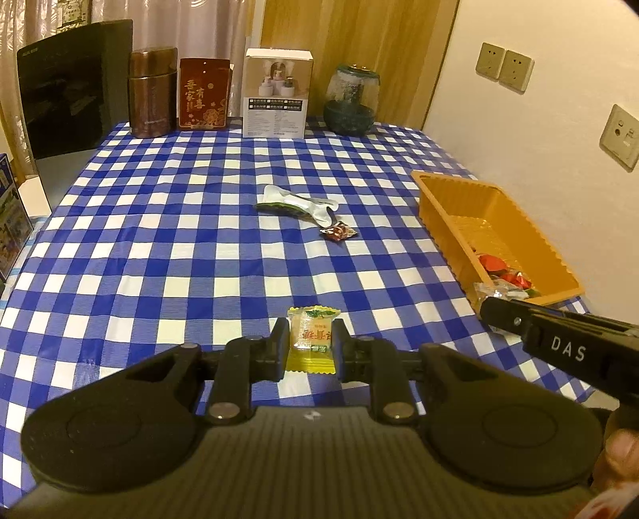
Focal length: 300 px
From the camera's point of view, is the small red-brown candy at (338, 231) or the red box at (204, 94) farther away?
The red box.
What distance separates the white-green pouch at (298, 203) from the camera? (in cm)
Around 40.7 centimeters.
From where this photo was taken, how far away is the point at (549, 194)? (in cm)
Around 44.1 centimeters.
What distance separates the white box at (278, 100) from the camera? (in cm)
Around 54.8 centimeters.
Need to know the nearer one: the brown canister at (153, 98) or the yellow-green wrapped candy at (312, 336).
The yellow-green wrapped candy.
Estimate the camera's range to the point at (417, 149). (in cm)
Around 69.3 centimeters.
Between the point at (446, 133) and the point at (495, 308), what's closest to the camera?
The point at (495, 308).
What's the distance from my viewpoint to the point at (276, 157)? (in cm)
Around 54.2 centimeters.
